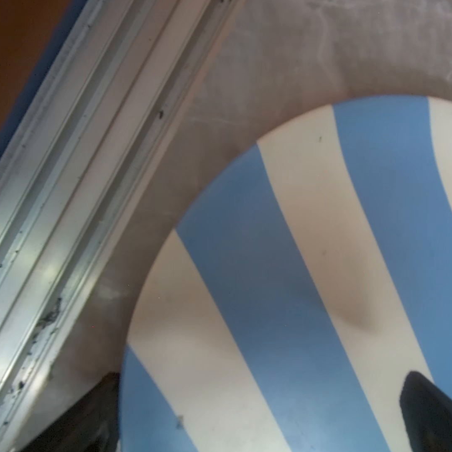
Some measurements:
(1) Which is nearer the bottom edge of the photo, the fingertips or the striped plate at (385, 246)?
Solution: the fingertips
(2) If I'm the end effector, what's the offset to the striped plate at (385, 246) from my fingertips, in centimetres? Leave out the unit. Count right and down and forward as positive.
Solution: [+4.5, -3.4, +3.0]
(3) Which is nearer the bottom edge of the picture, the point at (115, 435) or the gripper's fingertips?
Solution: the point at (115, 435)
